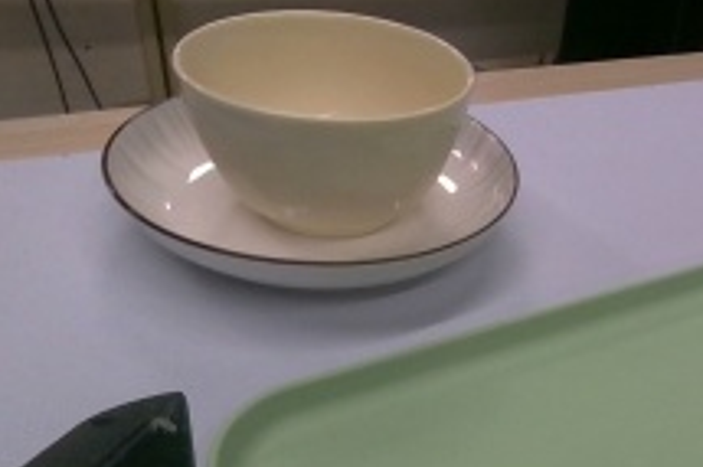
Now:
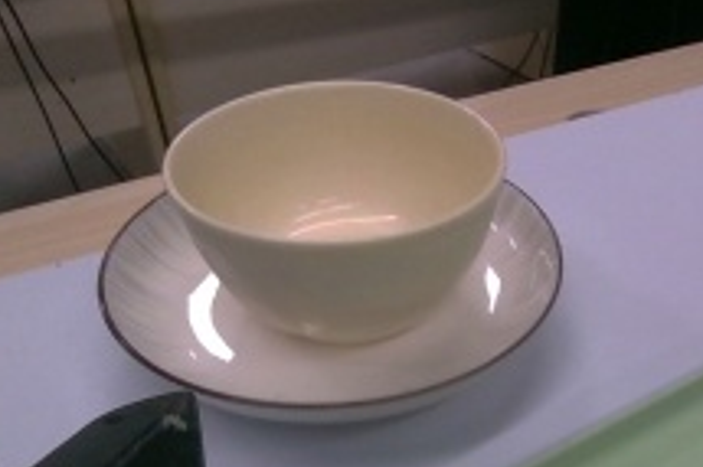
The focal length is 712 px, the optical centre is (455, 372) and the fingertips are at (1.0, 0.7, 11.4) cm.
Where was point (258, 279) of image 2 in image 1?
[248, 152]
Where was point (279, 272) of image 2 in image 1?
[268, 146]
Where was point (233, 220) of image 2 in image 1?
[233, 96]
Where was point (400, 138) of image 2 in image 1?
[385, 65]
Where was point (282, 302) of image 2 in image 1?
[266, 179]
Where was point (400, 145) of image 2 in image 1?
[385, 71]
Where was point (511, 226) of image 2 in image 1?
[475, 153]
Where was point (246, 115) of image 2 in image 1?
[251, 27]
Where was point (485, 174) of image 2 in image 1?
[455, 89]
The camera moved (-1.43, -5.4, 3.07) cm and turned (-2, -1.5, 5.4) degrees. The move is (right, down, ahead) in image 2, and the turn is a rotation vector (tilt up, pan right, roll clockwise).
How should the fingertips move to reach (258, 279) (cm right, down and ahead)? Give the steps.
Same point in image 1: (248, 152)
Lens distortion: small
Corrected for the turn = (248, 152) rotated by (2, 1.5, -5.4) degrees = (245, 146)
Shift in y = 146 - 279 = -133 px
Pixels from centre = 146 - 372 = -226 px
Depth = (focal length · move down - pixels from centre · move ahead) / shift = (712 · (-5.4) - (-226) · 3.07) / (-133) = (-3844.8 - (-693.82)) / (-133) = -3150.98 / (-133) = 23.7 cm
Right of the camera = (x - centre x) · depth / focal length = (258 - 455) · 23.7 / 712 = -6.6 cm
Down from the camera = (y - centre y) · depth / focal length = (279 - 372) · 23.7 / 712 = -3.1 cm
From the fingertips = (right, down, depth) - fingertips = (-6.6, -3.1, 23.7) - (1.0, 0.7, 11.4) = (-7.6, -3.8, 12.3) cm
Is that point where the fingertips would close? no
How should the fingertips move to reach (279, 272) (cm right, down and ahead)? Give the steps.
Same point in image 1: (268, 146)
Lens distortion: small
Corrected for the turn = (268, 146) rotated by (2, 1.5, -5.4) degrees = (264, 138)
Shift in y = 138 - 272 = -134 px
Pixels from centre = 138 - 372 = -234 px
Depth = (focal length · move down - pixels from centre · move ahead) / shift = (712 · (-5.4) - (-234) · 3.07) / (-134) = (-3844.8 - (-718.38)) / (-134) = -3126.42 / (-134) = 23.3 cm
Right of the camera = (x - centre x) · depth / focal length = (279 - 455) · 23.3 / 712 = -5.8 cm
Down from the camera = (y - centre y) · depth / focal length = (272 - 372) · 23.3 / 712 = -3.3 cm
From the fingertips = (right, down, depth) - fingertips = (-5.8, -3.3, 23.3) - (1.0, 0.7, 11.4) = (-6.8, -4.0, 11.9) cm
Is that point where the fingertips would close? no
